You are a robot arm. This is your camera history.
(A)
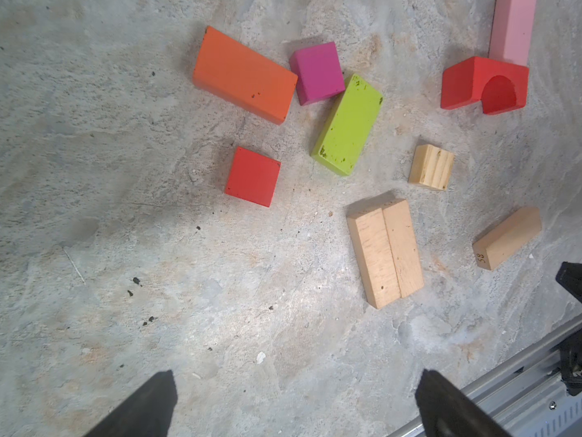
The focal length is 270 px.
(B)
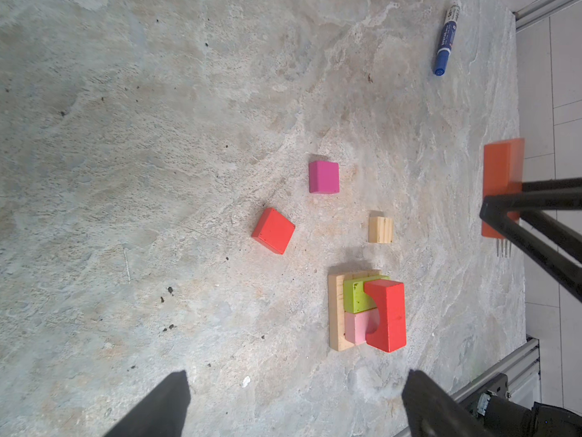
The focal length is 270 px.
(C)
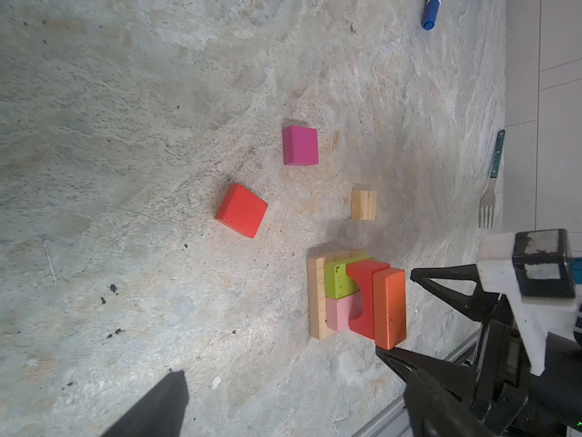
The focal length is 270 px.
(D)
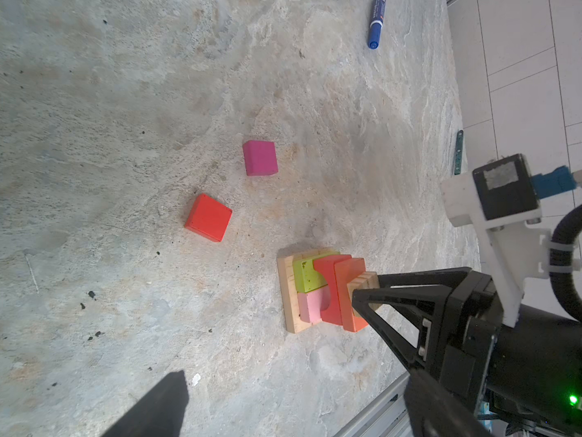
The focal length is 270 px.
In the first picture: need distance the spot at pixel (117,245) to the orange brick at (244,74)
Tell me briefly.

Roughly 12.6 cm in a straight line.

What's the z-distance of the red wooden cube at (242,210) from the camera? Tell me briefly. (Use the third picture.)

Its depth is about 21.1 cm.

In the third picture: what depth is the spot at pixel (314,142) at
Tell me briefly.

Somewhere near 25.5 cm.

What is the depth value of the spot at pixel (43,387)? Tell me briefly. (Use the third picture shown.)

About 15.4 cm.

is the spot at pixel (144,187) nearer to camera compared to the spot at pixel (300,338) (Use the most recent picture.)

yep

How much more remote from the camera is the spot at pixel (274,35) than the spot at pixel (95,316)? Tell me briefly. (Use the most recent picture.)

That's about 12.9 cm.

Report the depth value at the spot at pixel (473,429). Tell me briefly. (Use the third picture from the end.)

6.4 cm or so.

